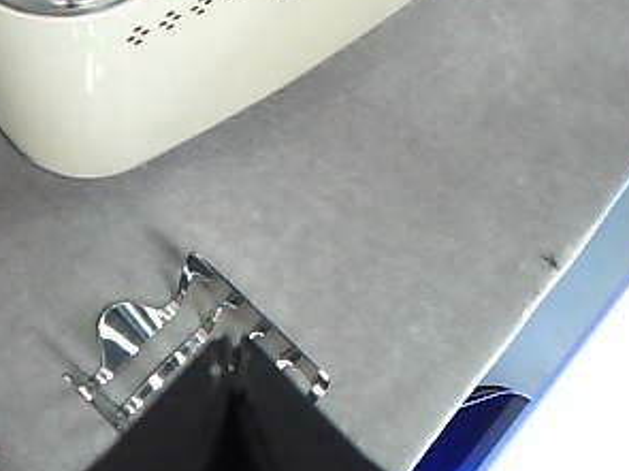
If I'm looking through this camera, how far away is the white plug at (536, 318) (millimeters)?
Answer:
white plug not visible
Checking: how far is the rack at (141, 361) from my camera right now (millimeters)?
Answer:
approximately 451 millimeters
